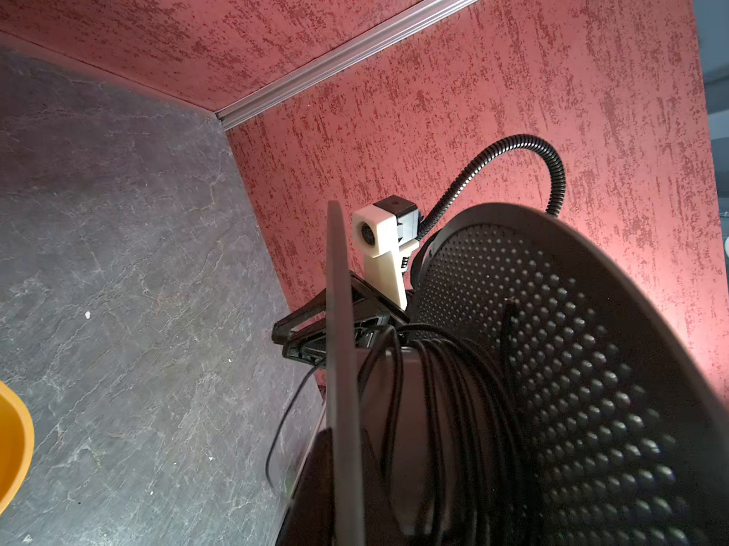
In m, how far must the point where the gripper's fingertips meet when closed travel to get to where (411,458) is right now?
0.026

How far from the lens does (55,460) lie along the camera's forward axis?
259 millimetres

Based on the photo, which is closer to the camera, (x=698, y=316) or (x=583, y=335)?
(x=583, y=335)

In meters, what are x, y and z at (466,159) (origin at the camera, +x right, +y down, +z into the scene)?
(0.226, -0.238, 0.709)

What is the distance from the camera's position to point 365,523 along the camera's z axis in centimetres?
6.3

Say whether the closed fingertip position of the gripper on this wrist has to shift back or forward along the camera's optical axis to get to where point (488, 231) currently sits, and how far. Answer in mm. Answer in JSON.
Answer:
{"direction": "forward", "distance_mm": 35}

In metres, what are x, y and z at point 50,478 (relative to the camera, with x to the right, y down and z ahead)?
(-0.278, 0.171, 0.251)

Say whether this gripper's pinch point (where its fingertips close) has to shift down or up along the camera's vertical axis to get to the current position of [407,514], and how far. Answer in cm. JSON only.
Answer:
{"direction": "down", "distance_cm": 2.0}

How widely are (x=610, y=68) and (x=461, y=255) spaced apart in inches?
29.66

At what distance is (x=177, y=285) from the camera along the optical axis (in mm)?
444

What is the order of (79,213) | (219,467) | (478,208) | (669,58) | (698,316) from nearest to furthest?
(478,208) < (79,213) < (219,467) < (669,58) < (698,316)

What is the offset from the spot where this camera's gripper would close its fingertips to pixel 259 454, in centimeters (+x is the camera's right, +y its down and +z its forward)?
(-17.6, 24.7, 43.3)

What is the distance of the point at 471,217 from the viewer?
141 mm

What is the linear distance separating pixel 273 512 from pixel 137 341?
369 mm

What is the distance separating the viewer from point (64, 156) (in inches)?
12.96

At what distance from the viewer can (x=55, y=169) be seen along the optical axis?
0.318 metres

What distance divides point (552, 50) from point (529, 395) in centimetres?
77.4

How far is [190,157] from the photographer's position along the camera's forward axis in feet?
1.801

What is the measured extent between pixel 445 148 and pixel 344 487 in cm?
73.7

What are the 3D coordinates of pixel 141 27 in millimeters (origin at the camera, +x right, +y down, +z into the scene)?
(-296, -304, 382)

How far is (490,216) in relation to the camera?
0.127m

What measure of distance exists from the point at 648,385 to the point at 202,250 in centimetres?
56.7

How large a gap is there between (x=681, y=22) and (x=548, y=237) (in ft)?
2.791

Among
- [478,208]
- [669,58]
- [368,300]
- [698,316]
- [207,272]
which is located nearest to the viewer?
[478,208]

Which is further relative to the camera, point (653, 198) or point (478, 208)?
point (653, 198)

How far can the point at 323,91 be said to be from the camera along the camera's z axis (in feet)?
2.319

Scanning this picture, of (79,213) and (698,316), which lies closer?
(79,213)
